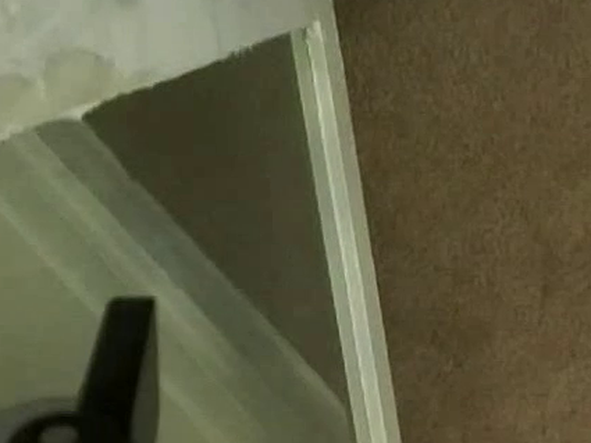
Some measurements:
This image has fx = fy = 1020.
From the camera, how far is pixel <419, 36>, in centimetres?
74.0 centimetres.
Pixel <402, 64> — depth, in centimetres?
74.6 centimetres.
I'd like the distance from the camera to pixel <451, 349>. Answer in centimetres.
79.5 centimetres.
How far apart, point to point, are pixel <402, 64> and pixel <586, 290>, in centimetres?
21.6 centimetres.
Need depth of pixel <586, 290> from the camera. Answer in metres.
0.768 metres.
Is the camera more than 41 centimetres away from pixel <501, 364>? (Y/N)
Y.
